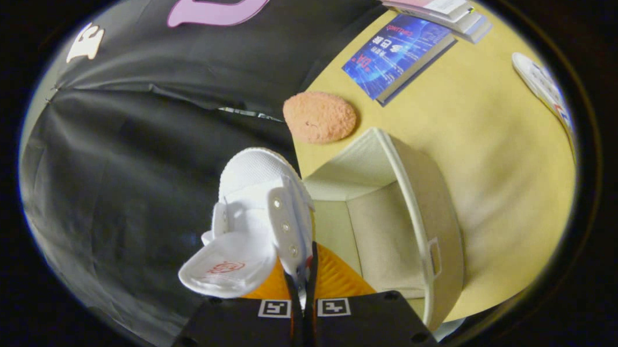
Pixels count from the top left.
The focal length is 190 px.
Q: Which lies at a shorter distance from the camera: the spot at x=175, y=108 or the spot at x=390, y=273?
A. the spot at x=175, y=108
B. the spot at x=390, y=273
A: B
Q: Estimate depth: the spot at x=441, y=248.
A. 5.3 inches
B. 9.0 inches
A: A
Q: How far from the camera would you say the blue book at x=396, y=55 is?
A. 5.4 inches
B. 21.0 inches
C. 10.6 inches
A: C
Q: I need to know which of the spot at x=171, y=231 and the spot at x=376, y=222 is farther from the camera.
A. the spot at x=171, y=231
B. the spot at x=376, y=222
A: A
Q: So how far is the spot at x=390, y=273 from the blue book at x=396, y=55?
A. 39.0 inches
B. 82.8 inches
C. 8.6 inches
D. 18.3 inches
A: D
Q: Which one is deeper in the image, the spot at x=438, y=161 or the spot at x=145, y=166?
A. the spot at x=438, y=161
B. the spot at x=145, y=166
A: B
